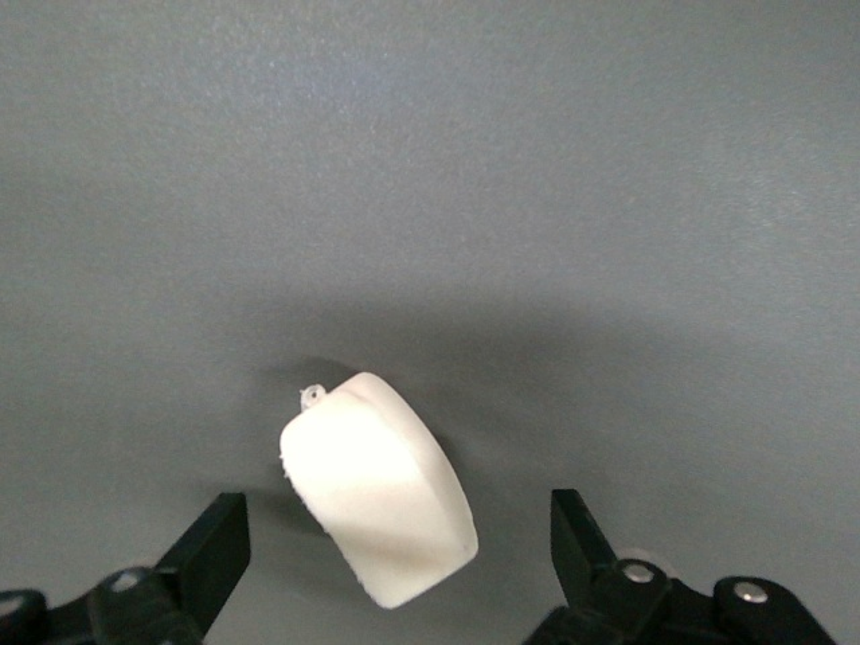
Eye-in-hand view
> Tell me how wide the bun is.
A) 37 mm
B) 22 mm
A)
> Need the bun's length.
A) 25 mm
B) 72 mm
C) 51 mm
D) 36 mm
B)
